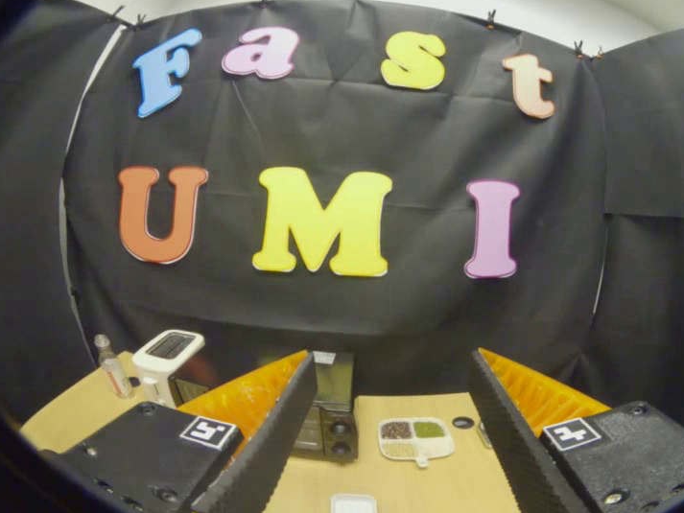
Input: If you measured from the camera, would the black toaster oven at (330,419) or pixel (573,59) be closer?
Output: Going with the black toaster oven at (330,419).
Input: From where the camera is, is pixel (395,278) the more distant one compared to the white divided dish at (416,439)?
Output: yes
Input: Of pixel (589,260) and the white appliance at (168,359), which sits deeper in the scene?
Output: Pixel (589,260) is the farther one.
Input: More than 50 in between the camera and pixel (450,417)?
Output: no
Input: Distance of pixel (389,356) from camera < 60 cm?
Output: no
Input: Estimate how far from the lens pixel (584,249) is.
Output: Maybe 74 cm.
